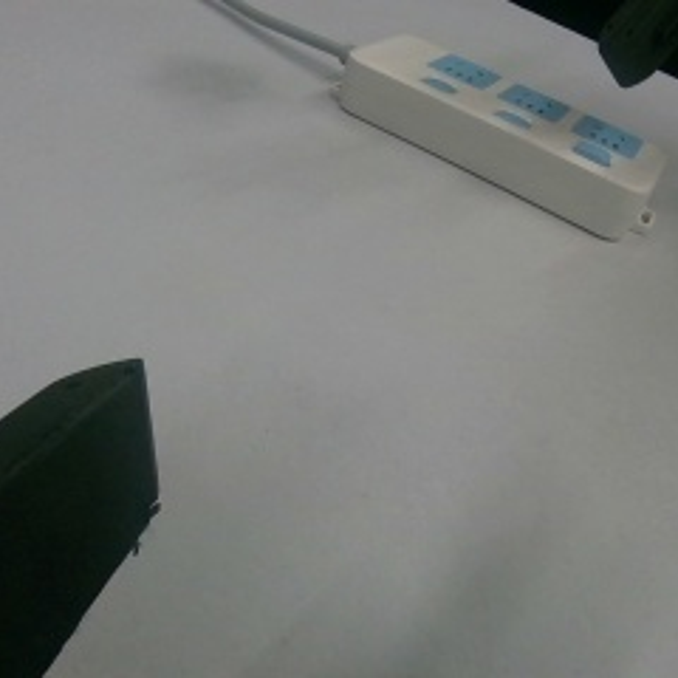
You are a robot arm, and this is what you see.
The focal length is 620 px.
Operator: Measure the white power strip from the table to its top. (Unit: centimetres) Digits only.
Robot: 2.8
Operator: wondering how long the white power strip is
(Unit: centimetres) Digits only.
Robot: 16.3
